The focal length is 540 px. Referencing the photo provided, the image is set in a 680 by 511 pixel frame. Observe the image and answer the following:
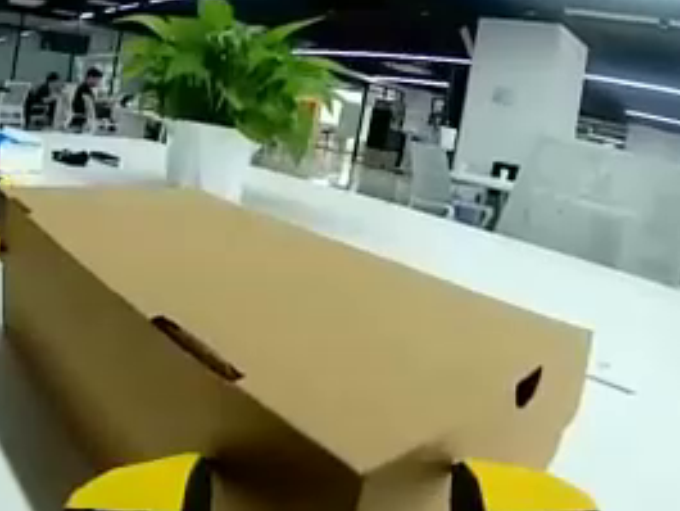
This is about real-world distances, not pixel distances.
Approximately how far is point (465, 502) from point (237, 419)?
55mm

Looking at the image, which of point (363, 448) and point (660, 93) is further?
point (660, 93)

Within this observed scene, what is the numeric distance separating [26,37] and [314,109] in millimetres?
5347

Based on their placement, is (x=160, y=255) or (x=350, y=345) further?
(x=160, y=255)

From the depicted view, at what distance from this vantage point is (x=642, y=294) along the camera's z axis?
0.773 metres

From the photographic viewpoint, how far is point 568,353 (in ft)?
0.581

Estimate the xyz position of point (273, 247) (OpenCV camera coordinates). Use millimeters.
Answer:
(-32, -4, 256)

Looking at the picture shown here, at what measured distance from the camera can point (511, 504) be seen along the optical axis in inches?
3.48

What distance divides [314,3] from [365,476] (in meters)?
5.651

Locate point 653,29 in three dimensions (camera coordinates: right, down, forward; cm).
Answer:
(301.5, -207.7, 417.8)

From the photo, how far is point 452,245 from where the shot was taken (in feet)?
2.980

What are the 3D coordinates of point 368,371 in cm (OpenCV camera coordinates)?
(0.8, 3.0, 13.9)

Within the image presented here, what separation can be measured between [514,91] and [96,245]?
5.555 m

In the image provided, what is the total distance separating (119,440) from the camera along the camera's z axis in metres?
0.175

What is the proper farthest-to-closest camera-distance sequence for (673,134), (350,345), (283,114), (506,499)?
1. (673,134)
2. (283,114)
3. (350,345)
4. (506,499)

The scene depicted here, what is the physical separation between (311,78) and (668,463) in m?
0.738

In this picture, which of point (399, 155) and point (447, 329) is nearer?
point (447, 329)

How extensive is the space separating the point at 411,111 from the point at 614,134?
2275mm

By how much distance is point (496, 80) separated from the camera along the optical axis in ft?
17.099

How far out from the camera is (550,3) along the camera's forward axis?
4.454m

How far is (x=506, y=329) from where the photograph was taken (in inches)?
7.39

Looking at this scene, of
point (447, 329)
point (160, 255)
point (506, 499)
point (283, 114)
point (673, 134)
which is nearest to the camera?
point (506, 499)

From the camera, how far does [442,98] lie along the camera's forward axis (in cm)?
524.6
